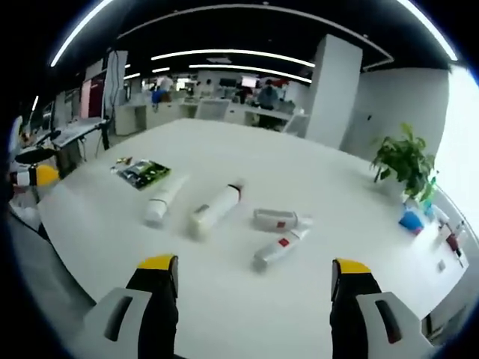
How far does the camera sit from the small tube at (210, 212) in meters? 0.261
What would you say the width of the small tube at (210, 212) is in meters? 0.037
